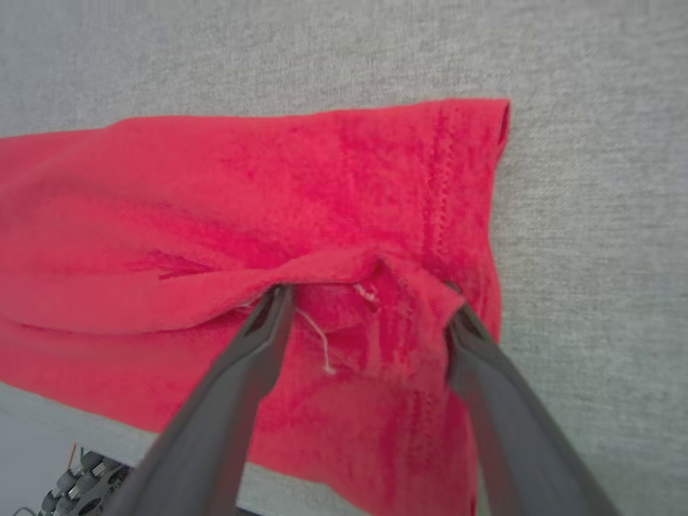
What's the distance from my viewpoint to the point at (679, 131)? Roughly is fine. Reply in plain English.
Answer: Roughly 8 cm from the viewpoint.
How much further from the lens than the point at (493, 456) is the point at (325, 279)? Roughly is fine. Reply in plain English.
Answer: Estimated 4 cm.
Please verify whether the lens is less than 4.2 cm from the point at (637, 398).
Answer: No
